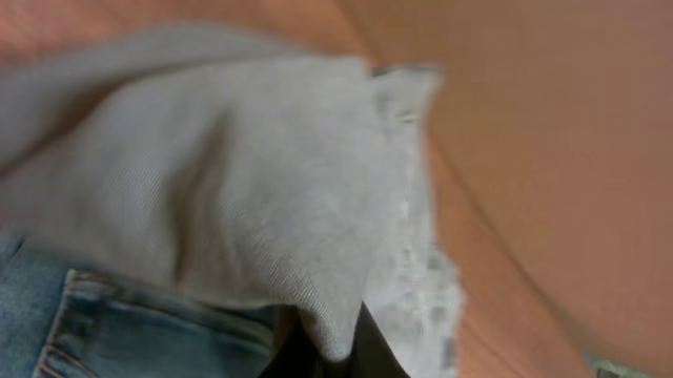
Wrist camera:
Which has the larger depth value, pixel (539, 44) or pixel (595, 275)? Pixel (595, 275)
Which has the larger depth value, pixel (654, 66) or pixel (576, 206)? Pixel (576, 206)
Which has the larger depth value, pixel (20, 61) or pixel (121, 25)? Pixel (121, 25)
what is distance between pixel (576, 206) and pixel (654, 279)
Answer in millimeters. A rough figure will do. 168 mm
